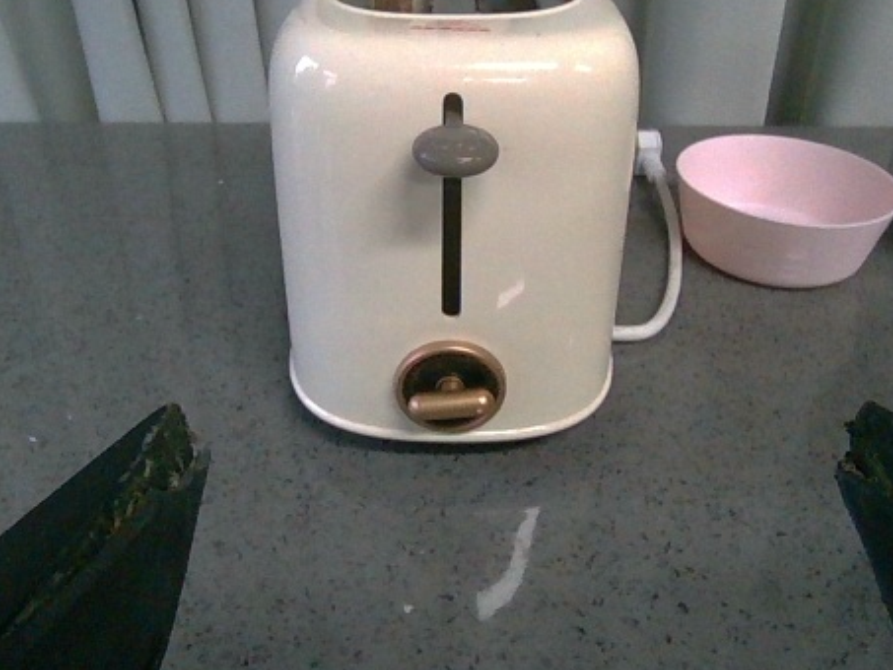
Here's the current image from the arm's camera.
Prompt: Where does the toaster sit laterally compared with the fingertips (mm)?
Response: 6 millimetres to the left

Prompt: Is the toaster beyond where the jaws end up after a 60 millimetres advance along their pointing direction? Return a boolean.
Response: true

